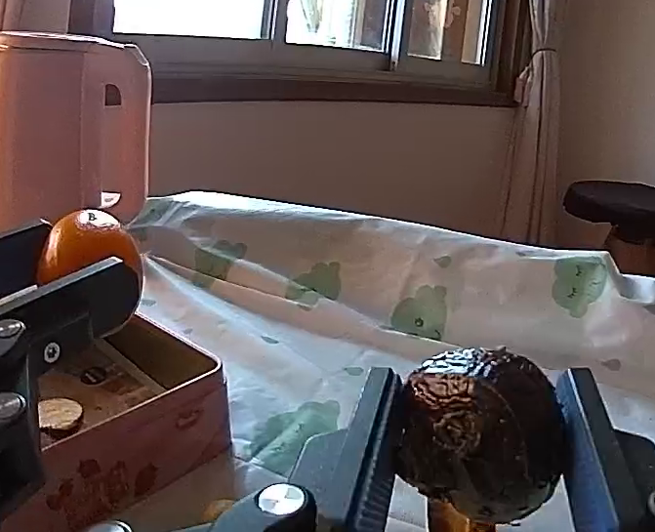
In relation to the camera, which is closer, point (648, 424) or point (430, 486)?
point (430, 486)

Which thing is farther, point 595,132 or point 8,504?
point 595,132

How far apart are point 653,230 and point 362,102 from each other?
1066 mm

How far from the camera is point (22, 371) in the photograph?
11.7 centimetres

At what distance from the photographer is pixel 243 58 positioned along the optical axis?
4.957 feet

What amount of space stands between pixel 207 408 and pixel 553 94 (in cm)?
230.0

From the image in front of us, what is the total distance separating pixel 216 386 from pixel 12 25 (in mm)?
967

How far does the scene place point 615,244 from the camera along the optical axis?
198.0cm

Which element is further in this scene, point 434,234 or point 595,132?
point 595,132

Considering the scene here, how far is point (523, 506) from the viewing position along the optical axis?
0.327 feet

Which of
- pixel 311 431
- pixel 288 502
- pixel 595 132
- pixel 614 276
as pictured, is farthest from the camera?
pixel 595 132

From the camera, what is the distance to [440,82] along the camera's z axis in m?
2.034

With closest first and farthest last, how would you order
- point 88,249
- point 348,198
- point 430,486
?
point 430,486, point 88,249, point 348,198

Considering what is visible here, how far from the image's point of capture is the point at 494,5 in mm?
2164

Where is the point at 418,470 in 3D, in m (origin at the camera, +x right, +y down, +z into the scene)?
(0.016, 0.038, 0.106)

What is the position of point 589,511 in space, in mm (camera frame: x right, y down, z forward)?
(38, 39, 80)

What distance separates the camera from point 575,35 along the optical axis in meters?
2.335

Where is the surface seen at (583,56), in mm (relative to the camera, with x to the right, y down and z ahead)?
(1103, -936, 2360)

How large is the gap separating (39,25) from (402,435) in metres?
1.229

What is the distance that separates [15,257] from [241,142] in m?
1.417

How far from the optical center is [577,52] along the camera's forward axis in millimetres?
2364

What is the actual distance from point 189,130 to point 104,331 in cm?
135.4

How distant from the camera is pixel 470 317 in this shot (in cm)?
44.1
